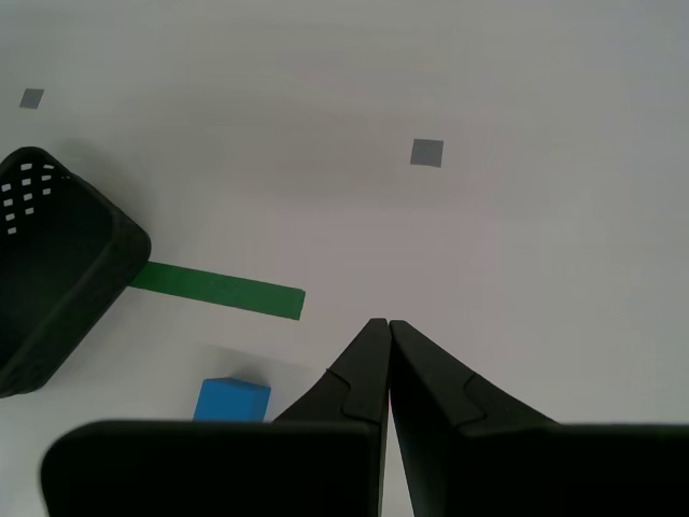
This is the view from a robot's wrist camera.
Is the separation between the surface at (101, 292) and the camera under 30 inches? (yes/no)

Yes

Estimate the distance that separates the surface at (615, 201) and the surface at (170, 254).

About 14.8 inches, straight-line.

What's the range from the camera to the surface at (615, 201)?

Maybe 12.8 inches.

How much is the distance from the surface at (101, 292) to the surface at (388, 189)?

Somewhere around 10.0 inches.

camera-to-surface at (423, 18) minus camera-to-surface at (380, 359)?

My estimate is 12.1 inches.

